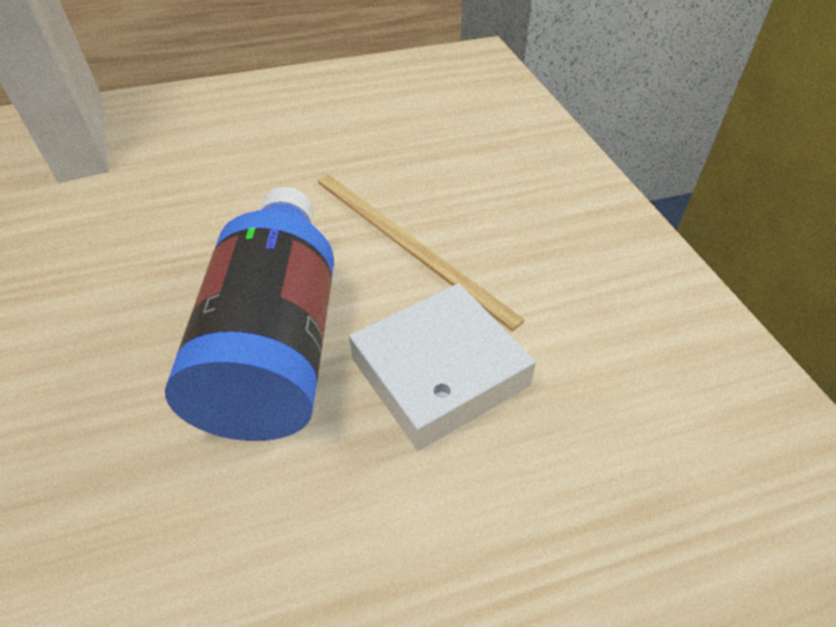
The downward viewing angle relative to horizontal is 48°.
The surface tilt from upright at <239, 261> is 81°.
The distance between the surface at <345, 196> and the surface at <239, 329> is 7 inches.
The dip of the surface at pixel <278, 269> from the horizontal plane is 25°.
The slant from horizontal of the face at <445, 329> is 0°.
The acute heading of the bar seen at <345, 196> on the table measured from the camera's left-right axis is 49°.
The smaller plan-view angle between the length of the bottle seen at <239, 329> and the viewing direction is 1°.
